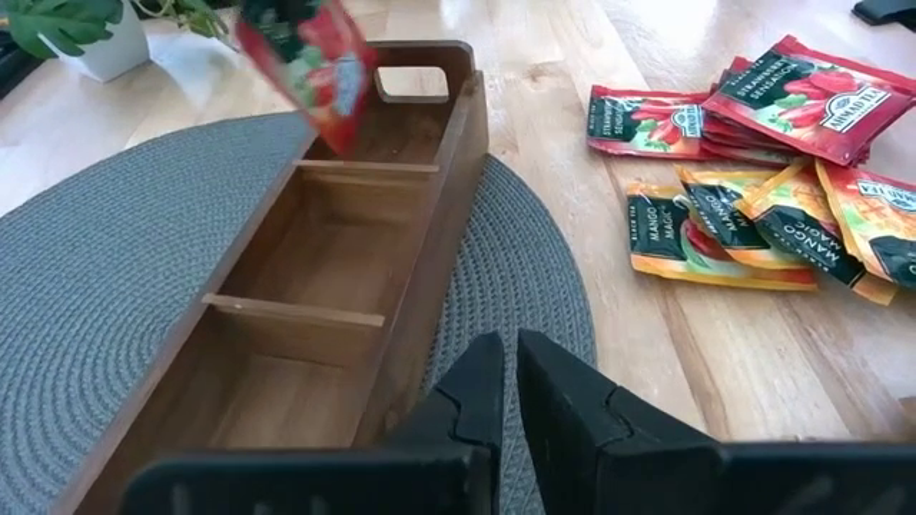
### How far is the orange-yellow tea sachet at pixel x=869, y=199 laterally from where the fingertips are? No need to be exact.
17 cm to the right

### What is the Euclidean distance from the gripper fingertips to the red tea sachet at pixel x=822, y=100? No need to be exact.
around 23 cm

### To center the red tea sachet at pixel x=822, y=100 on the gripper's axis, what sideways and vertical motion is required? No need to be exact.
17 cm to the right / 5 cm up

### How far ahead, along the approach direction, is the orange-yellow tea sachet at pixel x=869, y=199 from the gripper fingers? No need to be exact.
around 10 cm

